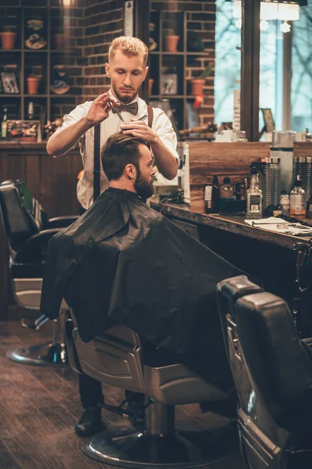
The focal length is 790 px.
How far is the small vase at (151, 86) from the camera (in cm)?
660.5
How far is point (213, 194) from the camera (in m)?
3.512
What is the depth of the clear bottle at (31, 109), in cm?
703.5
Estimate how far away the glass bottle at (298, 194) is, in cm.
330.1
